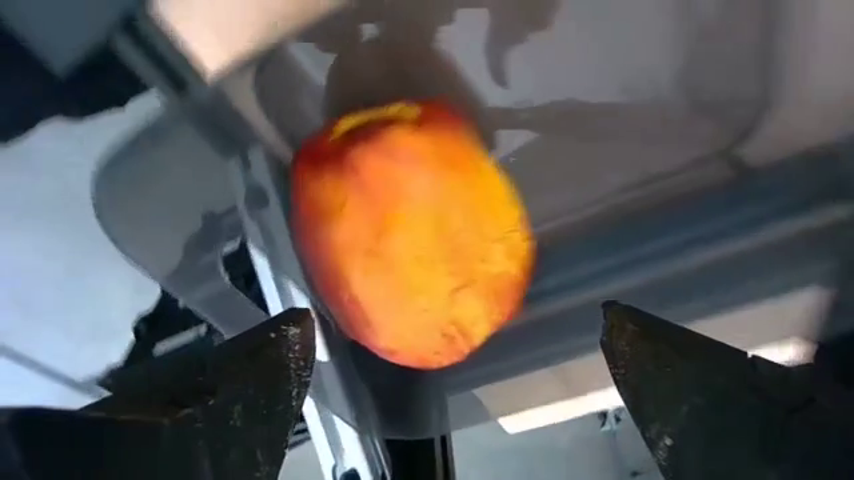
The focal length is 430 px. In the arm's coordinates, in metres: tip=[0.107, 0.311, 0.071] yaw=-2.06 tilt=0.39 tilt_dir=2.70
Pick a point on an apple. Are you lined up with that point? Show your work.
Apple: at (411, 238)
Where the gripper would land: (459, 258)
Gap right in the image ≈ -0.014 m
Gap up in the image ≈ 0.006 m
Image right, in the arm's axes = (cos(yaw), sin(yaw)) = (cos(-2.06), sin(-2.06)) = (-0.470, -0.883)
Image up, in the arm's axes = (-sin(yaw), cos(yaw)) = (0.883, -0.470)
Move = gap right × image right + gap up × image up = -0.014 × (-0.470, -0.883) + 0.006 × (0.883, -0.470) = (0.012, 0.010) m
Goal = tip + move = (0.107, 0.311) + (0.012, 0.010) = (0.119, 0.321) m
Length of the move = √(0.012² + 0.010²) = 0.016 m
Lined up (within 0.02 m)? 0.016 < 0.02, so yes
